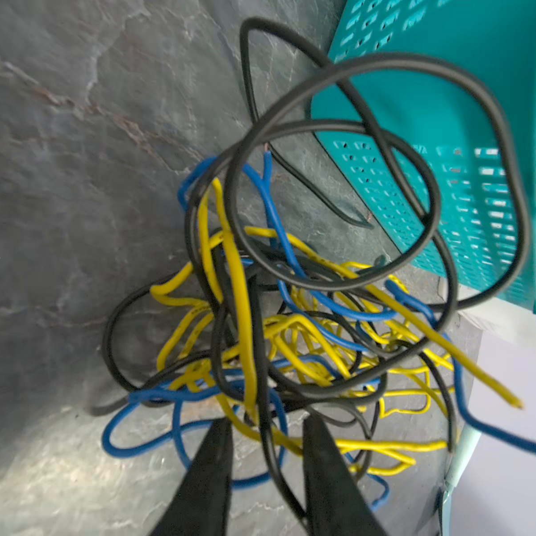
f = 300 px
Measure how far the teal basket located at x=522, y=43 is from the gripper's fingertips. [m] Just the number.
Answer: 0.127
